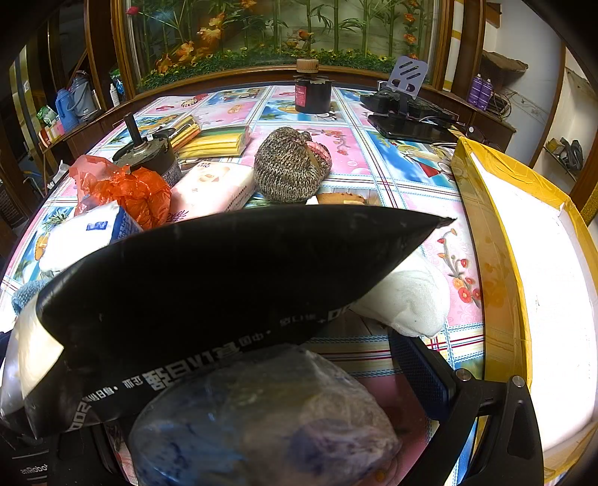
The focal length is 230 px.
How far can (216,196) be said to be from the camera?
139 millimetres

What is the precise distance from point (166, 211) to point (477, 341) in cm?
20.9

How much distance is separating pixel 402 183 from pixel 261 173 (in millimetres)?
131

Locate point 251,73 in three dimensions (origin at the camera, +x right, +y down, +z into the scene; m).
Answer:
(-0.217, -0.929, 0.865)

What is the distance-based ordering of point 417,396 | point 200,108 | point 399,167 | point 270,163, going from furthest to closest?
point 200,108, point 399,167, point 270,163, point 417,396

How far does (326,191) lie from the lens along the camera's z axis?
175 millimetres

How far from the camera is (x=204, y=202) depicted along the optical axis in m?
0.135

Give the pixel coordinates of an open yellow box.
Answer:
(497, 239)

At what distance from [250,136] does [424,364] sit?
0.271 meters

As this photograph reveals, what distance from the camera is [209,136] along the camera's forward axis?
20.6 cm

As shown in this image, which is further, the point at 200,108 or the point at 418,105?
the point at 200,108

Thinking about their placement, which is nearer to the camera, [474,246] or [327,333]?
[327,333]

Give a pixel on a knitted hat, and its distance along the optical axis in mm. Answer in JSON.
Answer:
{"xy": [288, 168], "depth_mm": 135}

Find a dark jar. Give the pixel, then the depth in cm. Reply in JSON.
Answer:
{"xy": [311, 94], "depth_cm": 27.2}

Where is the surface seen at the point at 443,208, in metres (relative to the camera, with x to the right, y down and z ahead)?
(0.130, -0.044, 0.168)

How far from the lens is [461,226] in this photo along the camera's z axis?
156 mm

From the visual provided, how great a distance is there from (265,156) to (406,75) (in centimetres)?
30.8

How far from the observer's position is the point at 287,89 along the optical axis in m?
0.412

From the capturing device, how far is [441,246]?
0.143 m

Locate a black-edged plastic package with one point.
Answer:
[232, 283]

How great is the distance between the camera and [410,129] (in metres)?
0.262

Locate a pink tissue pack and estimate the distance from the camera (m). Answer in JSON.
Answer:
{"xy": [212, 186], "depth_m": 0.143}
